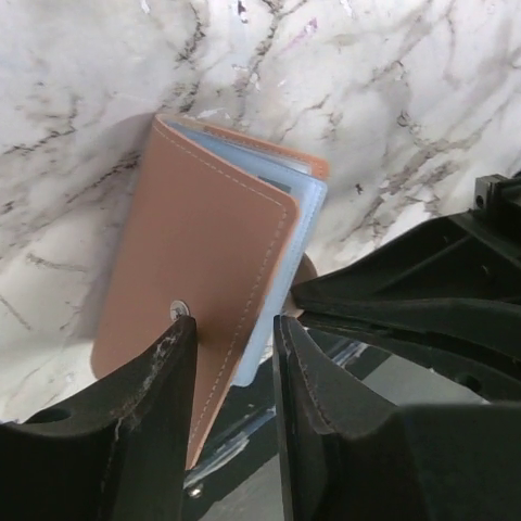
How far the fingers are from the card holder at (228, 192), in inches? The gap is 1.6 inches.
